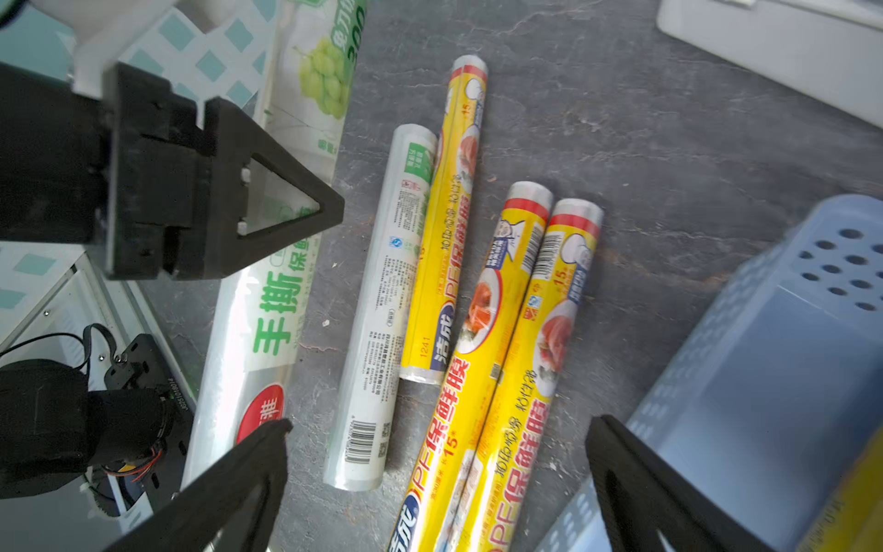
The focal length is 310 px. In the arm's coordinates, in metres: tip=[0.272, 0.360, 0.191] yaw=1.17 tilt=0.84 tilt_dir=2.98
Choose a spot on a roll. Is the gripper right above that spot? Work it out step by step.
Roll: at (268, 306)
Where the gripper would land: (488, 412)
Gap right in the image ≈ -0.105 m
Gap up in the image ≈ 0.054 m
Image right, in the arm's axes = (cos(yaw), sin(yaw)) = (cos(1.17), sin(1.17)) = (0.390, 0.921)
Image up, in the arm's axes = (-sin(yaw), cos(yaw)) = (-0.921, 0.390)
Move = gap right × image right + gap up × image up = -0.105 × (0.390, 0.921) + 0.054 × (-0.921, 0.390) = (-0.091, -0.076) m
Goal = tip + move = (0.272, 0.360) + (-0.091, -0.076) = (0.181, 0.284) m
Distance to move = √((-0.091)² + (-0.076)²) = 0.119 m
Lined up (within 0.02 m)? 0.119 ≥ 0.02, so no
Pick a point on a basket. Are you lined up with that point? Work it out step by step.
Basket: at (764, 373)
Where the gripper would land: (488, 412)
Gap right in the image ≈ 0.194 m
Gap up in the image ≈ 0.027 m
Image right, in the arm's axes = (cos(yaw), sin(yaw)) = (cos(1.17), sin(1.17)) = (0.390, 0.921)
Image up, in the arm's axes = (-sin(yaw), cos(yaw)) = (-0.921, 0.390)
Move = gap right × image right + gap up × image up = 0.194 × (0.390, 0.921) + 0.027 × (-0.921, 0.390) = (0.051, 0.189) m
Goal = tip + move = (0.272, 0.360) + (0.051, 0.189) = (0.323, 0.549) m
Distance to move = √(0.051² + 0.189²) = 0.196 m
Lined up (within 0.02 m)? 0.196 ≥ 0.02, so no
